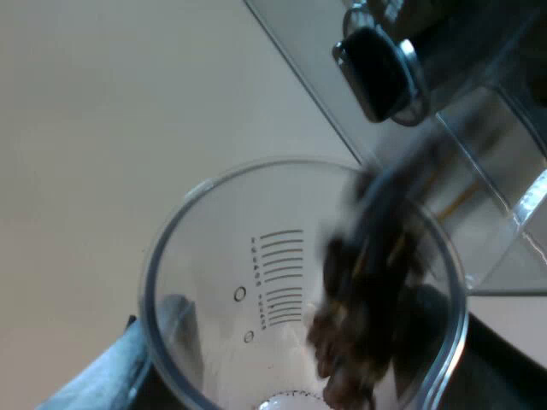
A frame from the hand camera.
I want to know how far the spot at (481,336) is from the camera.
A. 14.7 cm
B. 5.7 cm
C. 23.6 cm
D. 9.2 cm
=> D
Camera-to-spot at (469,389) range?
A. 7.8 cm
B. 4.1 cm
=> A
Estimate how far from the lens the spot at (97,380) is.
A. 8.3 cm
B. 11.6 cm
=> A
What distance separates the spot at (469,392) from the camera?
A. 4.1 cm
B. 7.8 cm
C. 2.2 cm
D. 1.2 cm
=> B
